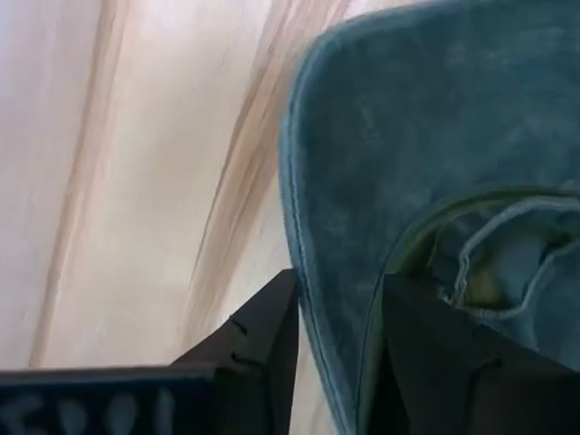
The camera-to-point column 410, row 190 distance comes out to 6.3 in.
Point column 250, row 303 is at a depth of 3.3 in.
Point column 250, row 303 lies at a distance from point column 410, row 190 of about 4.0 in.
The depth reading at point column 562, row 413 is 1.6 in.
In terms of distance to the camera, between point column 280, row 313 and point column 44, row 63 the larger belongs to point column 44, row 63.
